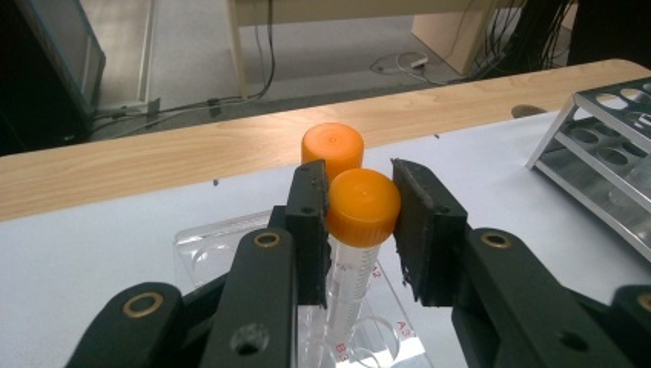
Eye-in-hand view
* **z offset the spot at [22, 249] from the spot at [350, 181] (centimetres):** 12.5
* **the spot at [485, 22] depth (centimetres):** 150.5
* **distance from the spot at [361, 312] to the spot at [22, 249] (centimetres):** 22.6
